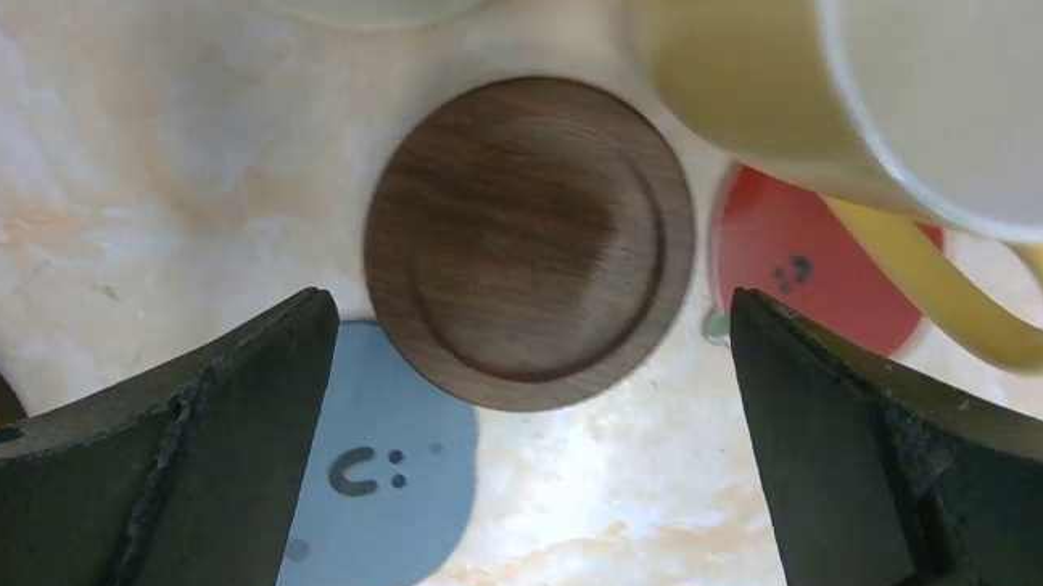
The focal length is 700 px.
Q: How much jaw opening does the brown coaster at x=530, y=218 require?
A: 8.8 cm
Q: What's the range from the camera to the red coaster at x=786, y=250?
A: 20.6 cm
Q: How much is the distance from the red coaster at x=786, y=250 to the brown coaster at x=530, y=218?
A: 8.0 cm
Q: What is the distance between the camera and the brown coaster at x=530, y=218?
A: 18.3 cm
